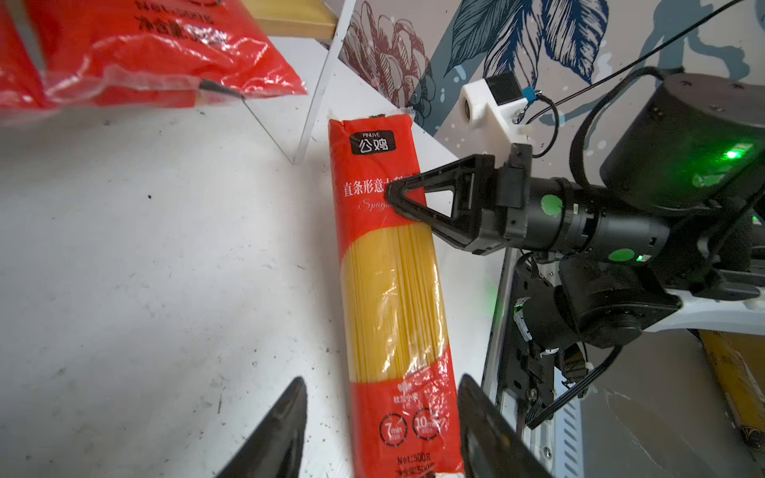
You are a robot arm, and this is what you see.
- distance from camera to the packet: 21.4 centimeters.
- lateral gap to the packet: Right by 1.2 centimeters.
